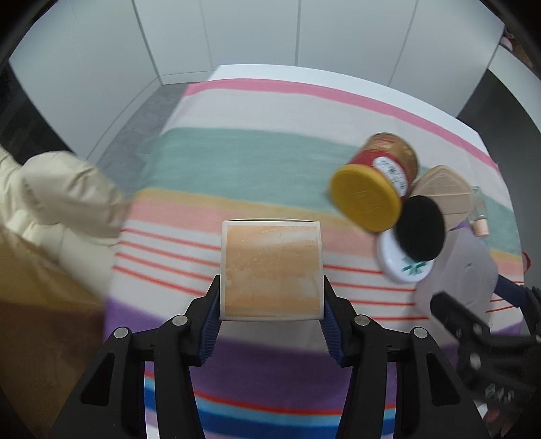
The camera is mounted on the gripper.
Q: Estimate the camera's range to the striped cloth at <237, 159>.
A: around 185 millimeters
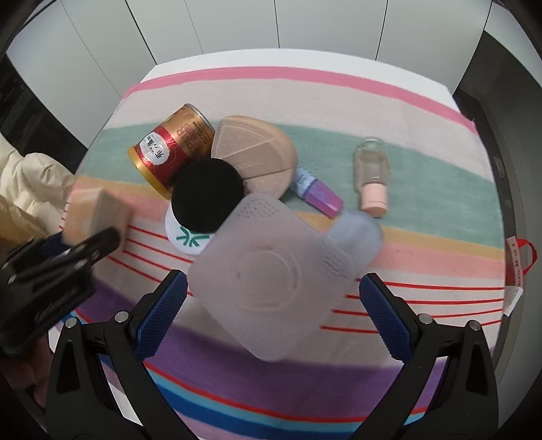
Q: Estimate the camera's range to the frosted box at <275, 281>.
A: around 110 millimeters
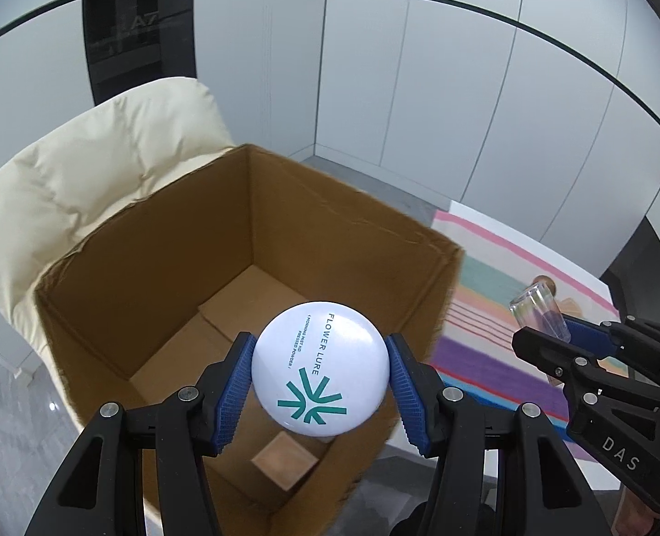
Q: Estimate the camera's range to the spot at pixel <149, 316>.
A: around 294 millimeters
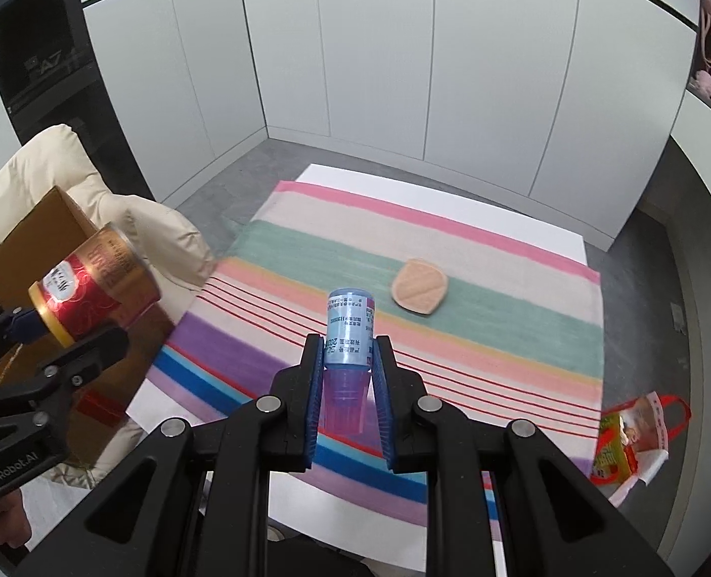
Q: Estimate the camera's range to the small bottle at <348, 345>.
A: around 116 millimeters
